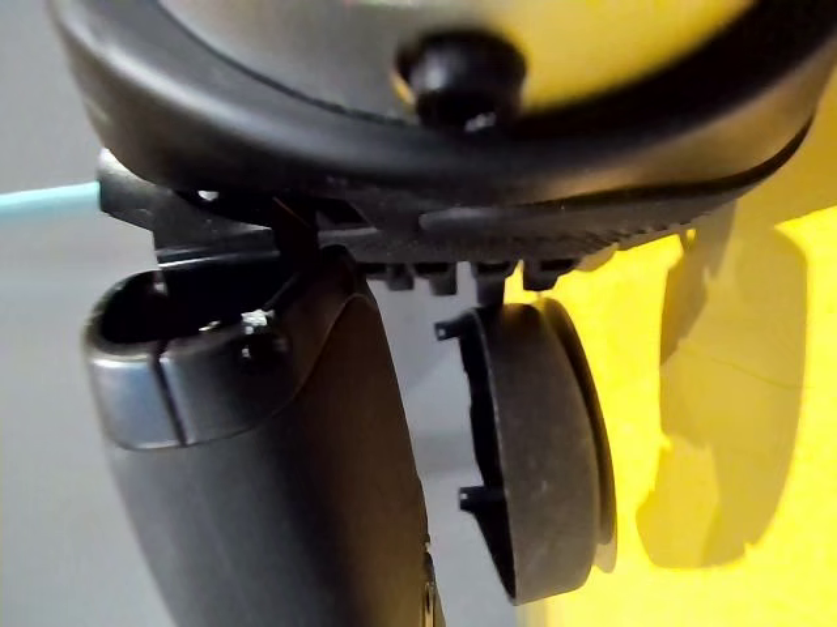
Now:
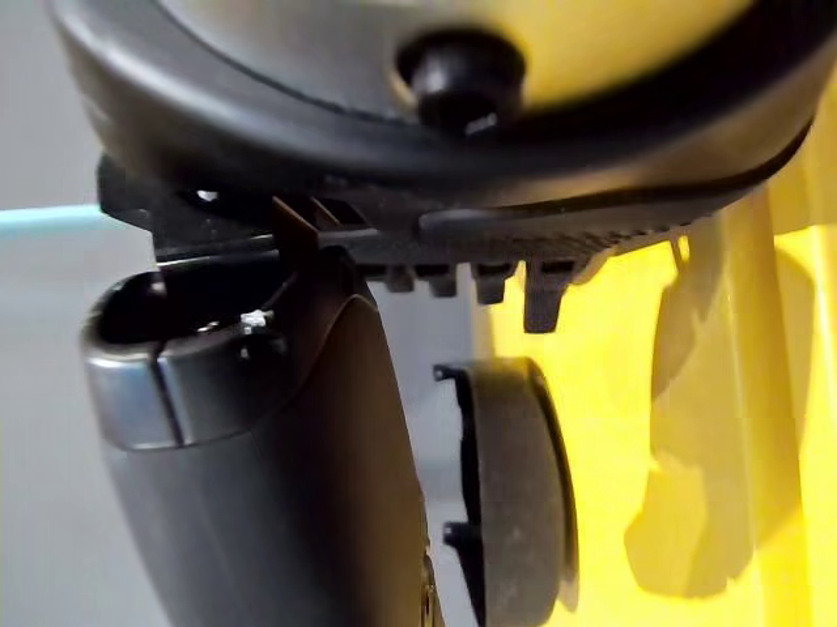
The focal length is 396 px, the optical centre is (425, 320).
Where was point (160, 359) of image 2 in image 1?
on the gripper
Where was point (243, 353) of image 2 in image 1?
on the gripper
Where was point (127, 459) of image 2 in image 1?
on the gripper
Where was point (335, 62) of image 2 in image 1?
moved
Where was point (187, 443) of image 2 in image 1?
on the gripper
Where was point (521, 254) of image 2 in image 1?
on the gripper
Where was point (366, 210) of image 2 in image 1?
on the gripper
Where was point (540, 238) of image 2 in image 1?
on the gripper
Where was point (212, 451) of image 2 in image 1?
on the gripper
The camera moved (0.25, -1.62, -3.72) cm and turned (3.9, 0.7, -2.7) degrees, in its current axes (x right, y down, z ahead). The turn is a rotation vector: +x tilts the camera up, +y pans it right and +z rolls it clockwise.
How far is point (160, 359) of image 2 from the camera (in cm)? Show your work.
Same point in image 1: it moves with the camera, so can't triangulate
Estimated depth ≈ 4.5 cm
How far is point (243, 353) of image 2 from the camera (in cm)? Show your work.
Same point in image 1: it moves with the camera, so can't triangulate
Estimated depth ≈ 4.9 cm
